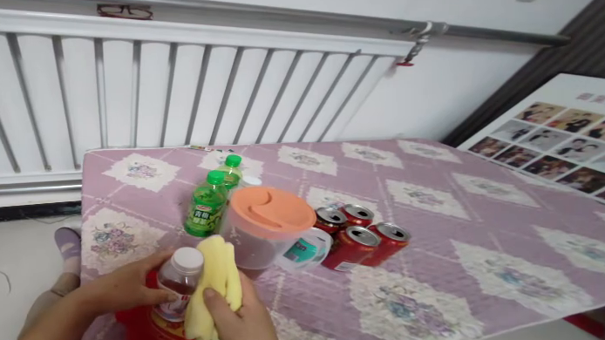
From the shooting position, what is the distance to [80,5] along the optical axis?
19.61 inches

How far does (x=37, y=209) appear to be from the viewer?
0.795 metres

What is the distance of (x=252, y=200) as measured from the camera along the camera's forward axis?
1.433ft

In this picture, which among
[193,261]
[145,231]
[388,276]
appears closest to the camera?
[193,261]

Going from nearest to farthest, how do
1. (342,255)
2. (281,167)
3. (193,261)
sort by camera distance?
(193,261) → (342,255) → (281,167)

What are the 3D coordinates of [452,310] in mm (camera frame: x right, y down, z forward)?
(236, 328, 643)

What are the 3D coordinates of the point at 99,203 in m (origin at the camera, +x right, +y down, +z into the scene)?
(-0.438, 0.102, 0.518)

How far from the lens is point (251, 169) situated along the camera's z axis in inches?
35.69

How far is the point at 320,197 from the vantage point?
2.846 feet

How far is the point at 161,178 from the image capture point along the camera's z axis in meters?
0.695

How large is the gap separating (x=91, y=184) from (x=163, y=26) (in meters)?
0.559

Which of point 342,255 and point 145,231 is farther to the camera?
point 342,255

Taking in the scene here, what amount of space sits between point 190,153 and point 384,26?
823 mm

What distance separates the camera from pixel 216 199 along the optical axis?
0.550 meters

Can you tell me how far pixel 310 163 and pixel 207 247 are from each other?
30.25 inches

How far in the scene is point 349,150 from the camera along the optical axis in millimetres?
1296

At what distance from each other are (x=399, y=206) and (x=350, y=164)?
266 mm

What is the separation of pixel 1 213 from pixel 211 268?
3.705 feet

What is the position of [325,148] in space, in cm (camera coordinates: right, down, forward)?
(7.9, -11.3, 126.6)

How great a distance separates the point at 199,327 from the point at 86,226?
368mm

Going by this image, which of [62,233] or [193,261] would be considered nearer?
[193,261]

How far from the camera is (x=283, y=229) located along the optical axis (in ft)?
1.321
